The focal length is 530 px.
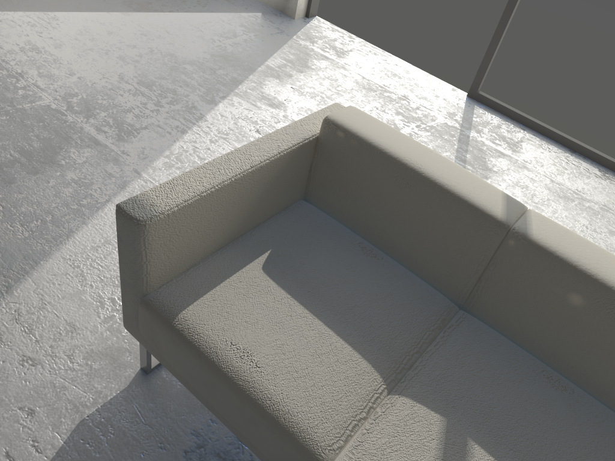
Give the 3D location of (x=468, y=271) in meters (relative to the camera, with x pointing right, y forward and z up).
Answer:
(0.41, 1.36, -0.10)

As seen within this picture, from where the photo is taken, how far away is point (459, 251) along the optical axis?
4.40ft

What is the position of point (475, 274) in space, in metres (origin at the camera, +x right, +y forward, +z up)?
(0.43, 1.35, -0.11)

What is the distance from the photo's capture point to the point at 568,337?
4.09ft

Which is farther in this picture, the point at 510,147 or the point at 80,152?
the point at 510,147

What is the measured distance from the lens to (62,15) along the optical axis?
2987 millimetres

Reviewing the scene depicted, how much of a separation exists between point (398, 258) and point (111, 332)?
2.86 ft

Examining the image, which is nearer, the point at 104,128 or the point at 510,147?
the point at 104,128

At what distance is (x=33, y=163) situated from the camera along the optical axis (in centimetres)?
206

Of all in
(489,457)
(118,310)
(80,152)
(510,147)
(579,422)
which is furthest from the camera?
(510,147)

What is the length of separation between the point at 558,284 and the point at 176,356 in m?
0.89

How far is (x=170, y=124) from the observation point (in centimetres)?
242

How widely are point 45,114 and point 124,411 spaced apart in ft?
4.80

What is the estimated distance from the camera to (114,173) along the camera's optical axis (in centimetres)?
210

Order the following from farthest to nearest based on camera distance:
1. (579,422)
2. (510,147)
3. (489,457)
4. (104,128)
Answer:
(510,147), (104,128), (579,422), (489,457)

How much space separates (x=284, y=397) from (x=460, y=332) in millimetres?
502

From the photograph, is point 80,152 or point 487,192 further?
point 80,152

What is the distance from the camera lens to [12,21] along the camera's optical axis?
9.30 ft

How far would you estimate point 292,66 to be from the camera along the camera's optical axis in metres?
3.07

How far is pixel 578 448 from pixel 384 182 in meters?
0.75

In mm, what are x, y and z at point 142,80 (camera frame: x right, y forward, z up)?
(-819, 2647, 745)

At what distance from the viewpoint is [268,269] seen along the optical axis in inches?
53.8

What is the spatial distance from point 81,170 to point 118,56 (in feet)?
3.18
